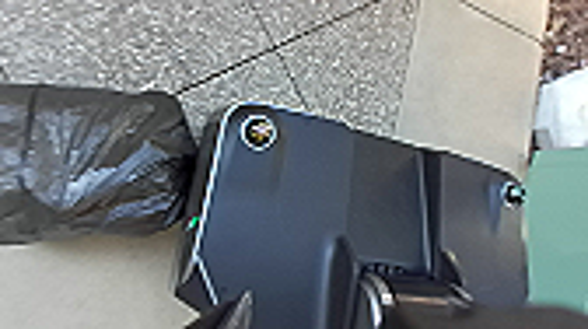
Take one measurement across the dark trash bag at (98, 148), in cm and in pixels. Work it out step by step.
True size ≈ 21.5 cm
Edge pixels: (98, 92), (98, 229)
Size in the image = 229 − 92 = 137 px
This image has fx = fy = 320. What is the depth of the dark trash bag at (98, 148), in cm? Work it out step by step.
Depth = focal length × true size ÷ size in the image = 320 × 21.5 ÷ 137 = 50.2 cm
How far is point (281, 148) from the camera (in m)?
0.50
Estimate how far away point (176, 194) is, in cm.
52.8
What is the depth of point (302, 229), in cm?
49.5
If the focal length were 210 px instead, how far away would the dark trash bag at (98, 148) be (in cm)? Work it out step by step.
Depth = focal length × true size ÷ size in the image = 210 × 21.5 ÷ 137 = 33.0 cm
